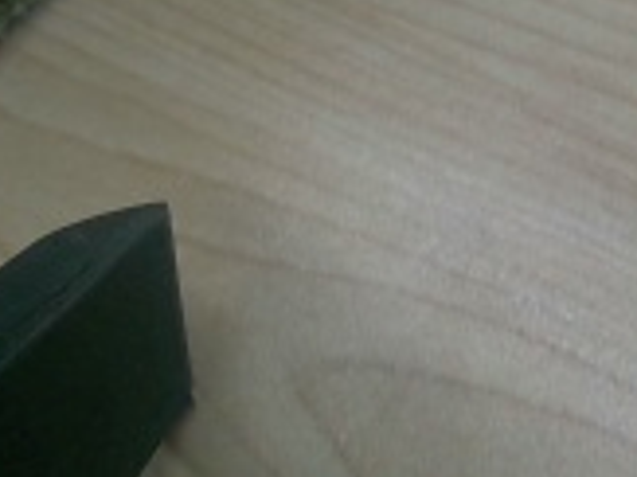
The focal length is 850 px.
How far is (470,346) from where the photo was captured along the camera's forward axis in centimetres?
9.9

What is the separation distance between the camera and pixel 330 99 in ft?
0.374

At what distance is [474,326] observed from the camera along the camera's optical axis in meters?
0.099

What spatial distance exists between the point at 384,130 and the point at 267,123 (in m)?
0.015

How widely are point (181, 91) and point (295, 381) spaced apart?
0.043 meters

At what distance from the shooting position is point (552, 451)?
3.64 inches

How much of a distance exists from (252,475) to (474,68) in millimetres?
57

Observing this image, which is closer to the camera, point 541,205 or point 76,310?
point 76,310

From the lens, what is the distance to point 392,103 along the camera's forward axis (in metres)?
0.112

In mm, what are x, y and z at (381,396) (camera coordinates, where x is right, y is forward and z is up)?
(7, 99, -18)

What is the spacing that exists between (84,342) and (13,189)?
5.1 centimetres

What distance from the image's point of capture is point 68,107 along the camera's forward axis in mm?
122

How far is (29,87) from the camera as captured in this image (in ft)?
0.407

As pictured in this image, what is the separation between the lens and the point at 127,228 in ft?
0.269

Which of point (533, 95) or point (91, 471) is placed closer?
point (91, 471)

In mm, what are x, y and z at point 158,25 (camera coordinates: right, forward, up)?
(-21, 124, 30)

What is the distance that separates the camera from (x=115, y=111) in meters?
0.120

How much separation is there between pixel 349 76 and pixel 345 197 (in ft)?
0.058

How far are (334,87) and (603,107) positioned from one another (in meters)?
0.036

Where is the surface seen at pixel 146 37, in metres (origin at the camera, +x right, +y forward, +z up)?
(-0.023, 0.123, 0.028)

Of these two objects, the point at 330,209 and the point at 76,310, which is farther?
the point at 330,209
